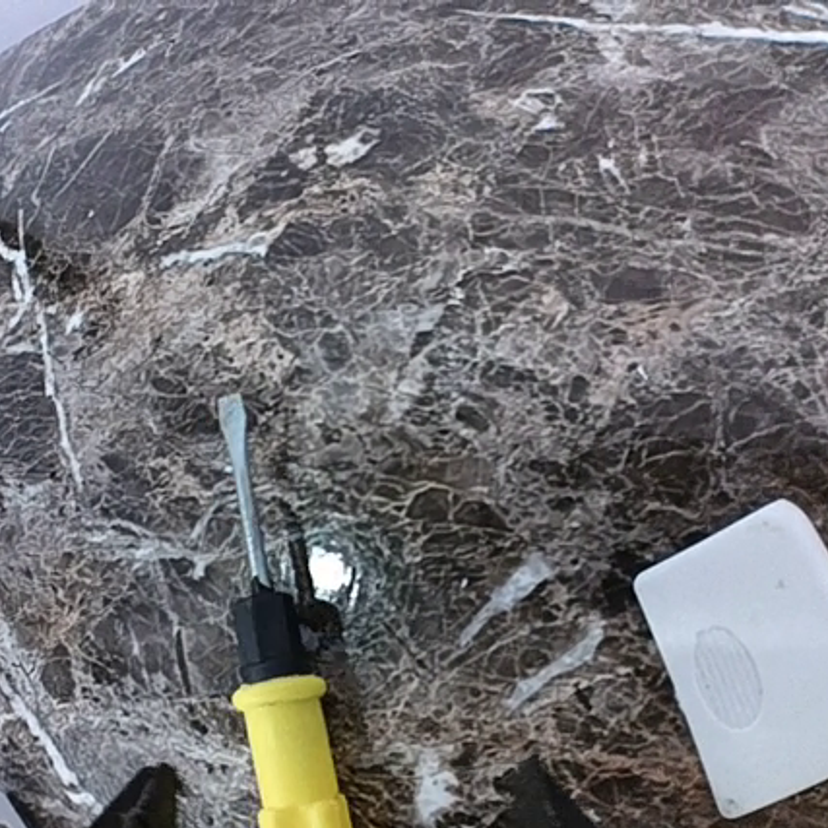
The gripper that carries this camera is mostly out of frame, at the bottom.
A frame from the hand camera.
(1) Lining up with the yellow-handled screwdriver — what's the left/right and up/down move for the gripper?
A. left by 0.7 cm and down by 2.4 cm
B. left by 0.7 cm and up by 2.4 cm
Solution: A. left by 0.7 cm and down by 2.4 cm
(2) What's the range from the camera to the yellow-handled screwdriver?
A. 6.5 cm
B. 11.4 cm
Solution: B. 11.4 cm
